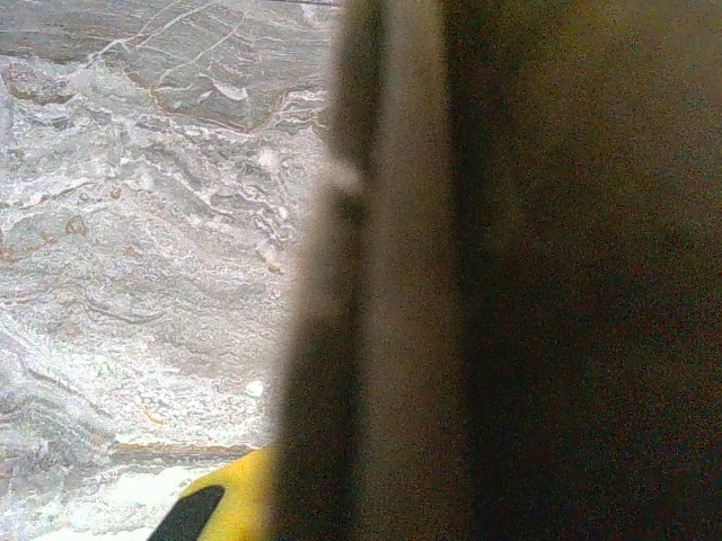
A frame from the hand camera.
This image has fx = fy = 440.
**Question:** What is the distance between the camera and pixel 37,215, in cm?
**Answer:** The depth is 30.1 cm.

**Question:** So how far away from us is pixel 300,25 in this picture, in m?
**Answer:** Estimated at 0.390 m.

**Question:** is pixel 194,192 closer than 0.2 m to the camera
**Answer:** no

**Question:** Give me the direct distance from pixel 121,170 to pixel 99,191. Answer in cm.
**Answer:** approx 2.1 cm

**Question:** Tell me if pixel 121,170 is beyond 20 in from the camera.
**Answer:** no

